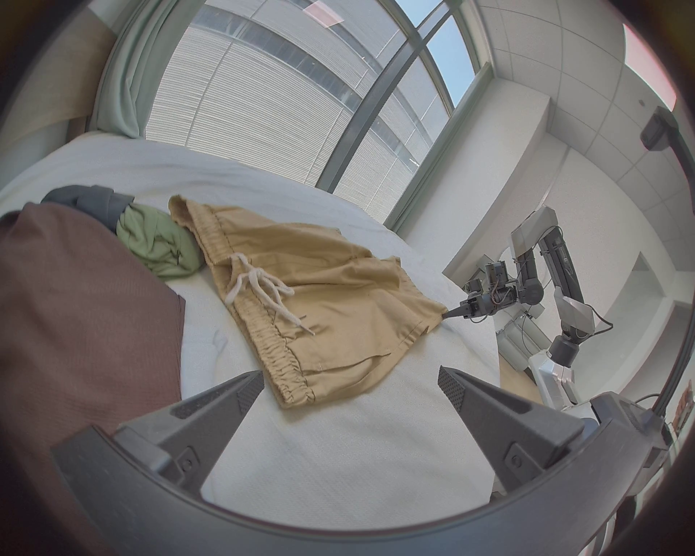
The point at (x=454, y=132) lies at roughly 162.2 cm from the camera.
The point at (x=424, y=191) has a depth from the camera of 197.9 cm.
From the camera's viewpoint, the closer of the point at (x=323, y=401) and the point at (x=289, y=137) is the point at (x=323, y=401).
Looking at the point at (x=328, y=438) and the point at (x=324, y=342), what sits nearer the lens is the point at (x=328, y=438).
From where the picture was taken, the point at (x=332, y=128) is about 118.7 cm away.
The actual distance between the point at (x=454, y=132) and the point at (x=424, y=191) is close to 81.2 cm.
